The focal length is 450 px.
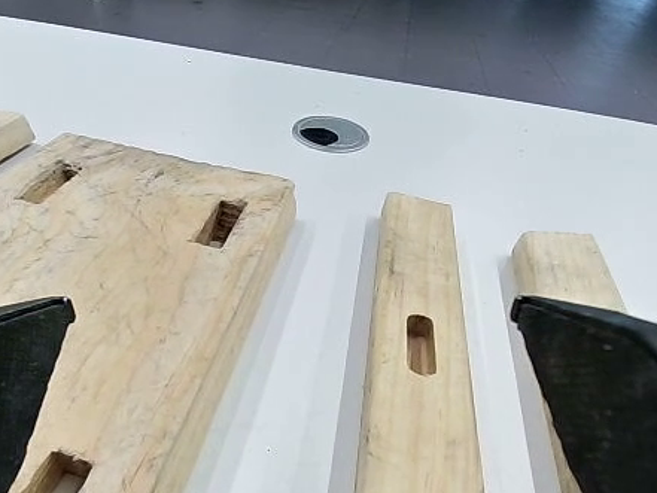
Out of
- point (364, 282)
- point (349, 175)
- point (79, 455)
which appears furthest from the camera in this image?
point (349, 175)

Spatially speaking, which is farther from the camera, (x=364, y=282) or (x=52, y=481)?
(x=364, y=282)

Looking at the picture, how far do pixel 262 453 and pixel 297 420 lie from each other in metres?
0.018

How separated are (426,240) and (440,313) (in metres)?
0.050

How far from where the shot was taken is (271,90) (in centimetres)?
40.7

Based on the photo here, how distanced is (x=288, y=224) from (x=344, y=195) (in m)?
0.064

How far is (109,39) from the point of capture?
0.456m

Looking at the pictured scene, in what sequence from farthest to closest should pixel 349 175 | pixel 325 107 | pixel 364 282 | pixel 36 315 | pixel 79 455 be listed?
pixel 325 107
pixel 349 175
pixel 364 282
pixel 79 455
pixel 36 315

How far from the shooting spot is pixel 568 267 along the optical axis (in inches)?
8.88

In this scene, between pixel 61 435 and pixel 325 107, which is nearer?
pixel 61 435

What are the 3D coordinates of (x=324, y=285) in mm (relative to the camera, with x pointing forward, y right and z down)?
(224, -2, 19)

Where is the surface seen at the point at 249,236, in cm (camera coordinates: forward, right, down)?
(20.5, -3.6, -0.5)

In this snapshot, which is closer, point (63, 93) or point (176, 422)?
point (176, 422)

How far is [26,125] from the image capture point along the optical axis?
10.95 inches

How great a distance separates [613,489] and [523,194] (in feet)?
0.912

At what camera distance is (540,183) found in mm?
334

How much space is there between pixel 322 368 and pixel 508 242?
0.492 ft

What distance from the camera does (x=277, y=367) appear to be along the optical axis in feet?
0.596

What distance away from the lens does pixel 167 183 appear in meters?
0.230

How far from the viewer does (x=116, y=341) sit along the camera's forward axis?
149 millimetres

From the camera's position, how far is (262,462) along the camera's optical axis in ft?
0.493

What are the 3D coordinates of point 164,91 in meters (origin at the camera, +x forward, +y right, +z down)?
(0.378, -0.136, -0.128)

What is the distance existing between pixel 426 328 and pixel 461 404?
0.037m
